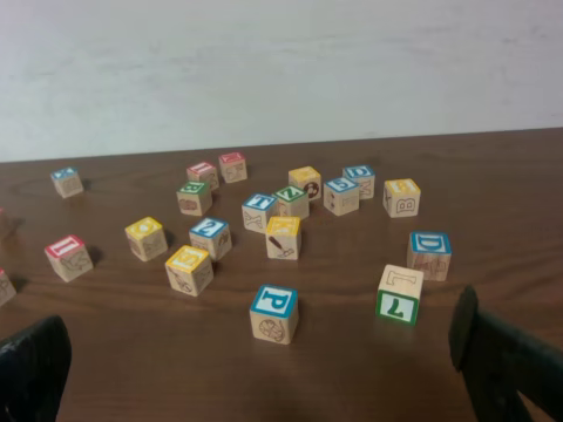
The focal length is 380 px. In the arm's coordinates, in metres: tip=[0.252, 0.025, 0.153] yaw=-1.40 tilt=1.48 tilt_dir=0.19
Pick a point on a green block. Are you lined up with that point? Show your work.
Green block: pixel (397, 308)
Where the gripper would land if lowered straight down: below the image
Error right in the image ≈ 0.090 m
Error up in the image ≈ 0.153 m
Image right, in the arm's axes = (cos(yaw), sin(yaw)) = (cos(-1.40), sin(-1.40)) = (0.170, -0.985)
Image up, in the arm's axes = (-sin(yaw), cos(yaw)) = (0.985, 0.170)
Move = error right × image right + error up × image up = 0.090 × (0.170, -0.985) + 0.153 × (0.985, 0.170) = (0.166, -0.063) m
Target = tip + move = (0.252, 0.025) + (0.166, -0.063) = (0.418, -0.038) m
Distance to move = √(0.166² + (-0.063)²) = 0.178 m
Lined up (within 0.02 m)? 0.178 ≥ 0.02, so no
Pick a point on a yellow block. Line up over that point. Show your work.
Yellow block: pixel (185, 259)
Where the gripper would land if lowered straight down: below the image
Error right in the image ≈ -0.080 m
Error up in the image ≈ 0.207 m
Image right, in the arm's axes = (cos(yaw), sin(yaw)) = (cos(-1.40), sin(-1.40)) = (0.170, -0.985)
Image up, in the arm's axes = (-sin(yaw), cos(yaw)) = (0.985, 0.170)
Move = error right × image right + error up × image up = -0.080 × (0.170, -0.985) + 0.207 × (0.985, 0.170) = (0.190, 0.114) m
Target = tip + move = (0.252, 0.025) + (0.190, 0.114) = (0.442, 0.139) m
Distance to move = √(0.190² + 0.114²) = 0.222 m
Lined up before the move (within 0.02 m)? 0.222 ≥ 0.02, so no
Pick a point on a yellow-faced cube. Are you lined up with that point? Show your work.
Yellow-faced cube: pixel (402, 191)
Where the gripper would land if lowered straight down: below the image
Error right in the image ≈ 0.139 m
Error up in the image ≈ 0.298 m
Image right, in the arm's axes = (cos(yaw), sin(yaw)) = (cos(-1.40), sin(-1.40)) = (0.170, -0.985)
Image up, in the arm's axes = (-sin(yaw), cos(yaw)) = (0.985, 0.170)
Move = error right × image right + error up × image up = 0.139 × (0.170, -0.985) + 0.298 × (0.985, 0.170) = (0.317, -0.086) m
Target = tip + move = (0.252, 0.025) + (0.317, -0.086) = (0.569, -0.061) m
Distance to move = √(0.317² + (-0.086)²) = 0.328 m
Lined up (within 0.02 m)? 0.328 ≥ 0.02, so no
